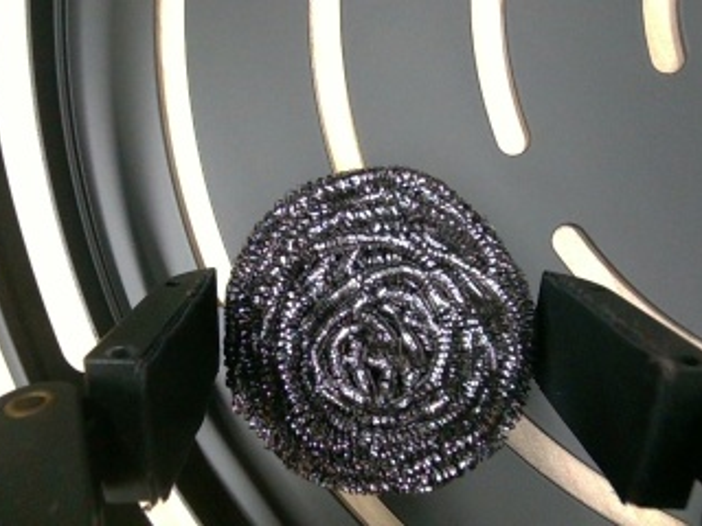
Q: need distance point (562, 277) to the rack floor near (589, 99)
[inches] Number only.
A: 2.2
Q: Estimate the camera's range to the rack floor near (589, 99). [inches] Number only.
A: 4.7
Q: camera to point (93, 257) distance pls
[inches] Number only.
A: 4.7
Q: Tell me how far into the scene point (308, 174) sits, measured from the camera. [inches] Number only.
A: 4.8
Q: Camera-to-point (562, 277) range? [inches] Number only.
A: 3.5
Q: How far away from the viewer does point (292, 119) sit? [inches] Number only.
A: 4.8
